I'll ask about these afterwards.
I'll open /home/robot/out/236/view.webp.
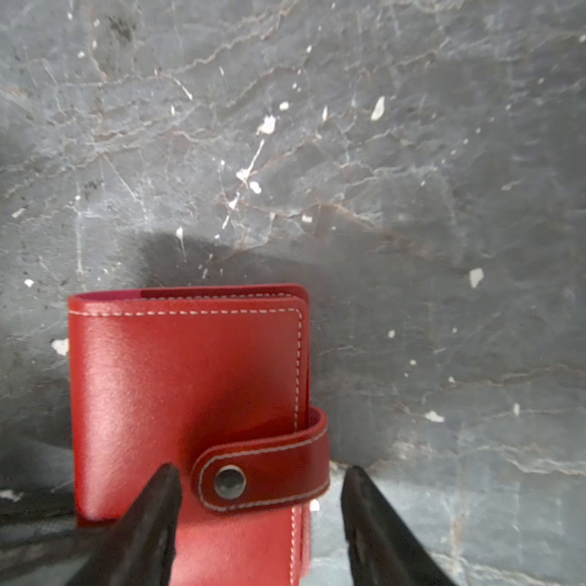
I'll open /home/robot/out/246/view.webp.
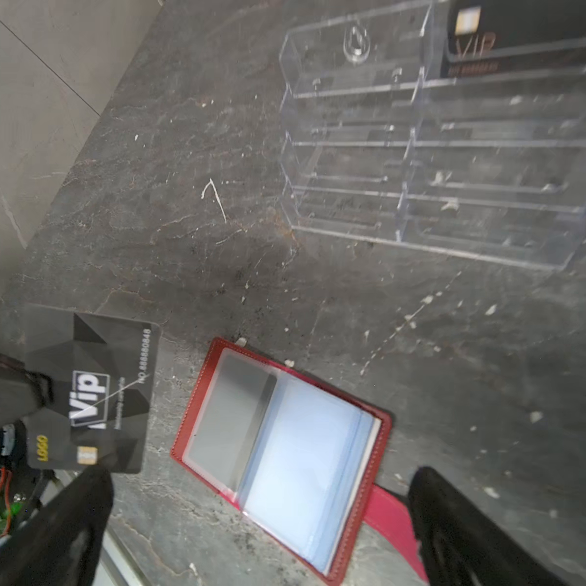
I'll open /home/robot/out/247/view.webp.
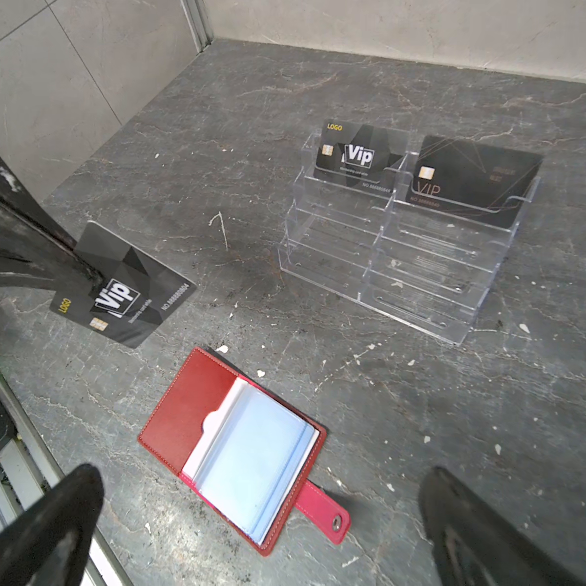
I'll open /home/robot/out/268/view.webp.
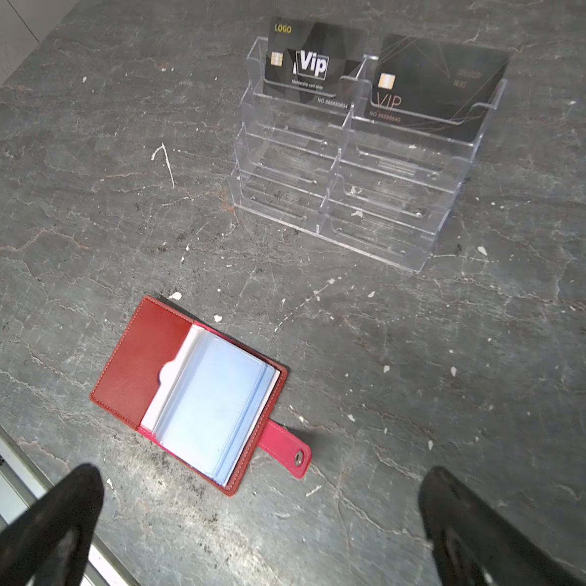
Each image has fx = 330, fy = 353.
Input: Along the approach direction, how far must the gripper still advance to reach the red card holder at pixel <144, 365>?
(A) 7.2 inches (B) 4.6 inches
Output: (A) 7.2 inches
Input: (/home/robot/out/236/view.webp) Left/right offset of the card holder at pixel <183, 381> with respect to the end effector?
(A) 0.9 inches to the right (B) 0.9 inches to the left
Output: (B) 0.9 inches to the left
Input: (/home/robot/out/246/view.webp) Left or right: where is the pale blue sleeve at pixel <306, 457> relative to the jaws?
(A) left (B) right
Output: (B) right
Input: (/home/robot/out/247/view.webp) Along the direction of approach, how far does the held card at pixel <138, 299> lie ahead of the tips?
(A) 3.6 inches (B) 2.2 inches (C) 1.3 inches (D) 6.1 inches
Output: (A) 3.6 inches
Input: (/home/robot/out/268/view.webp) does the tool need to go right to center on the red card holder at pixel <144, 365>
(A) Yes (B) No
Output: (B) No
